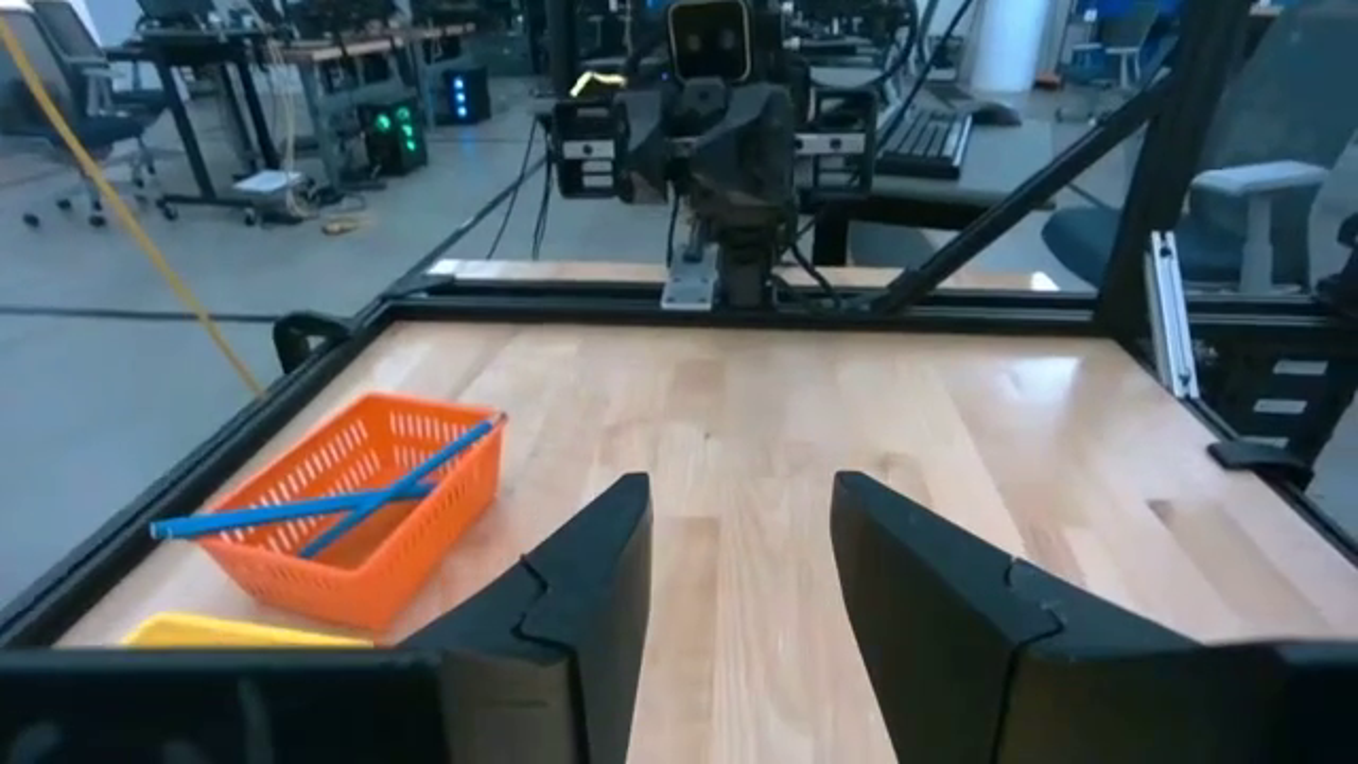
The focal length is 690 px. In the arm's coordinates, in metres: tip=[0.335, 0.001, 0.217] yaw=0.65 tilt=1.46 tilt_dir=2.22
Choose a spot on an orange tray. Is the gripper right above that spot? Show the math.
Orange tray: pixel (351, 586)
Where the gripper would land: below the picture
Offset right in the picture ≈ -0.173 m
Offset up in the picture ≈ 0.163 m
Picture right, in the arm's axes = (cos(yaw), sin(yaw)) = (cos(0.65), sin(0.65)) = (0.796, 0.605)
Picture up, in the arm's axes = (-sin(yaw), cos(yaw)) = (-0.605, 0.796)
Move = offset right × picture right + offset up × picture up = -0.173 × (0.796, 0.605) + 0.163 × (-0.605, 0.796) = (-0.236, 0.025) m
Goal = tip + move = (0.335, 0.001) + (-0.236, 0.025) = (0.099, 0.026) m
Distance to move = √((-0.236)² + 0.025²) = 0.237 m
Lined up (within 0.02 m)? 0.237 ≥ 0.02, so no
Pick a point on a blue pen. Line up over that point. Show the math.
Blue pen: pixel (482, 427)
Where the gripper would land: below the picture
Offset right in the picture ≈ -0.139 m
Offset up in the picture ≈ 0.289 m
Picture right, in the arm's axes = (cos(yaw), sin(yaw)) = (cos(0.65), sin(0.65)) = (0.796, 0.605)
Picture up, in the arm's axes = (-sin(yaw), cos(yaw)) = (-0.605, 0.796)
Move = offset right × picture right + offset up × picture up = -0.139 × (0.796, 0.605) + 0.289 × (-0.605, 0.796) = (-0.285, 0.146) m
Goal = tip + move = (0.335, 0.001) + (-0.285, 0.146) = (0.050, 0.147) m
Distance to move = √((-0.285)² + 0.146²) = 0.320 m
Lined up before moving (within 0.02 m)? 0.320 ≥ 0.02, so no
